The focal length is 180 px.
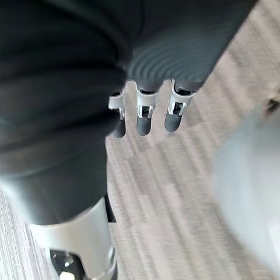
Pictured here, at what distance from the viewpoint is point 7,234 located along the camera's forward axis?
3.263 feet

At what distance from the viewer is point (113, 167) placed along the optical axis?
0.698 metres

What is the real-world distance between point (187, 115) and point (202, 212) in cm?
30.7

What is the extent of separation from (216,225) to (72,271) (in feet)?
1.826

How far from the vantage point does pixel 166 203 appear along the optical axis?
594 millimetres

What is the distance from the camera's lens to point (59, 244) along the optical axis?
0.064 metres

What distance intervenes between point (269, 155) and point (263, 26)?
52.4 centimetres

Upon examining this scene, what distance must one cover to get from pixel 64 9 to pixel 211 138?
1.834 ft

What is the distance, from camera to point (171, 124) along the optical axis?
7.73 inches

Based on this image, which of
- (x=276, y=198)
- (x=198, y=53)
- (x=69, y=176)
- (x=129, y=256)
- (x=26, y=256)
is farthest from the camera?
(x=26, y=256)

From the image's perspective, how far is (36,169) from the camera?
0.053 m

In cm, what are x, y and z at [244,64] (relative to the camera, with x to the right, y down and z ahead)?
(29.2, -20.9, 51.7)

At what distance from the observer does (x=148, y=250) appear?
0.613 meters

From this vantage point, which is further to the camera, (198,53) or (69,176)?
(198,53)

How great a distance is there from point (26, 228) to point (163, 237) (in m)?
0.791

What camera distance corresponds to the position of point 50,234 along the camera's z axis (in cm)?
6.3

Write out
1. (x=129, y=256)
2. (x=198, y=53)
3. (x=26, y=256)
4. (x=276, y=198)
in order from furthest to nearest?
(x=26, y=256) → (x=129, y=256) → (x=276, y=198) → (x=198, y=53)

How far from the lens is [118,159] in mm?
692

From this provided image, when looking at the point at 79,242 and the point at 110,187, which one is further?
the point at 110,187

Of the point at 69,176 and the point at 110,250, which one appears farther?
the point at 110,250

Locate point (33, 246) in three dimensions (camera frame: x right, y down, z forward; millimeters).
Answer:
(-567, 568, 897)

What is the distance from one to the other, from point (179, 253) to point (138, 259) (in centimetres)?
16.3

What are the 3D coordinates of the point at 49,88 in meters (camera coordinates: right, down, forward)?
(-0.024, -0.013, 0.045)
